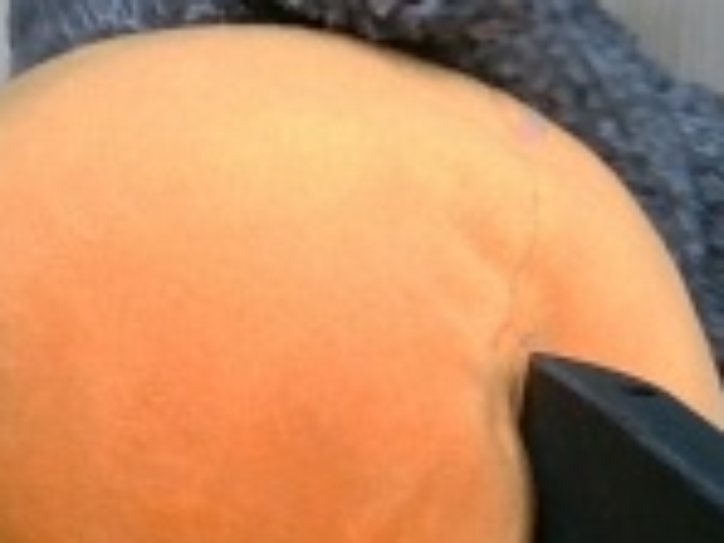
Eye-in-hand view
far object the orange plush toy at column 227, row 486 vs point column 604, row 134 = Point column 604, row 134
point column 31, row 388 depth value = 0.089 m
additional distance the grey fuzzy cloth at column 535, row 46 beyond point column 212, row 222 = 0.073 m
point column 251, row 247 depth estimate = 0.096 m
depth to point column 413, row 540 = 0.090 m
line length the orange plush toy at column 227, row 486 to point column 251, row 247 = 0.022 m
point column 310, row 232 range from camera = 0.098 m
